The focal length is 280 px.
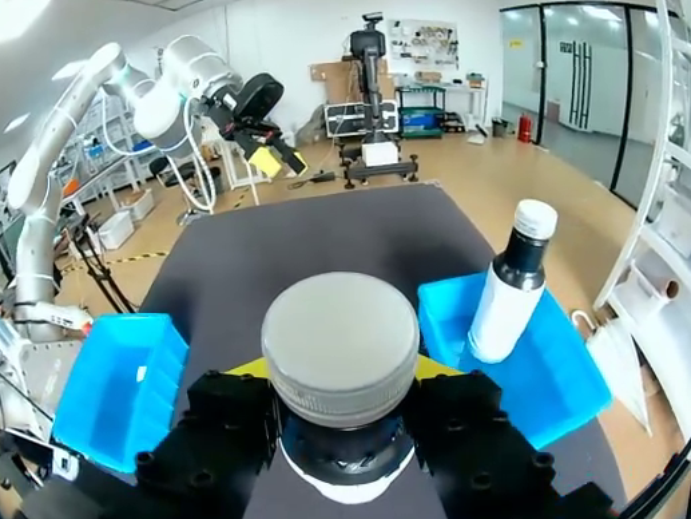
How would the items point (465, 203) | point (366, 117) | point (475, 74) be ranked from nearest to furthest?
point (465, 203), point (366, 117), point (475, 74)

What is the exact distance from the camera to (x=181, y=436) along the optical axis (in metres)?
0.054

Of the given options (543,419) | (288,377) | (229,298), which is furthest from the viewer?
(229,298)

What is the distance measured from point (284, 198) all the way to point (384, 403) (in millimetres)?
2511

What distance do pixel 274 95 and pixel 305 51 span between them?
12.400 ft

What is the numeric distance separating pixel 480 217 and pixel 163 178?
2.797 meters

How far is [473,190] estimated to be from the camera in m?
2.236

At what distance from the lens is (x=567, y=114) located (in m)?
2.402

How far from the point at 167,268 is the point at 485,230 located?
1.875 m

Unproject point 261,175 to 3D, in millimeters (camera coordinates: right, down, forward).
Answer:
(-891, -873, 2798)

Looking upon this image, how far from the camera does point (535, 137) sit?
3.160m

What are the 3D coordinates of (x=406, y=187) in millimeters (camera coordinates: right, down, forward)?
(158, -185, 704)

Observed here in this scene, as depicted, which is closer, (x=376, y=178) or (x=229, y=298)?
(x=229, y=298)

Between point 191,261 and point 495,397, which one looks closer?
point 495,397

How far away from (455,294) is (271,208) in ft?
1.651

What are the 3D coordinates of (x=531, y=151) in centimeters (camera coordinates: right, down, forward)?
(242.9, -140.5, 293.1)

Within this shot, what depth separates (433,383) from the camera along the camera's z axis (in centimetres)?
8.0

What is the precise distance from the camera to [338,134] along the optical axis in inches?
127.63

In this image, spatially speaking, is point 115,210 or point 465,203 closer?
point 465,203

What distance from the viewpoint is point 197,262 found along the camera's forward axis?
1.756 feet

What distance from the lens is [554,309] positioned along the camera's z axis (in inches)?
10.85

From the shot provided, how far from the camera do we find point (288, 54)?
10.100 feet

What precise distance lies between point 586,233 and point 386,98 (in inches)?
105.63
